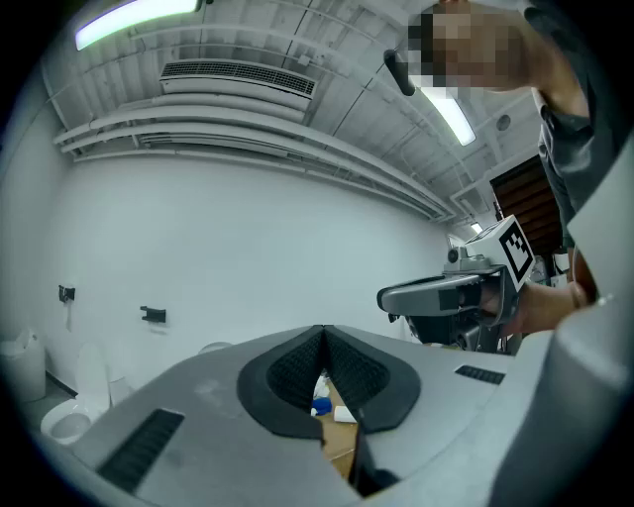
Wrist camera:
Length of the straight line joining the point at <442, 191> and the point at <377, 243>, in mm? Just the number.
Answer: 1893
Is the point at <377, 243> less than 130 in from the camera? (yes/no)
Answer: yes
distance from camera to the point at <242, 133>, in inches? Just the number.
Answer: 38.3
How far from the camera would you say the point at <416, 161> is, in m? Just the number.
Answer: 1.679
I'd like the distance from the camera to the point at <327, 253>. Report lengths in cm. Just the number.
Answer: 137.7
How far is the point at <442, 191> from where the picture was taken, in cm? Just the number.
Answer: 216.9
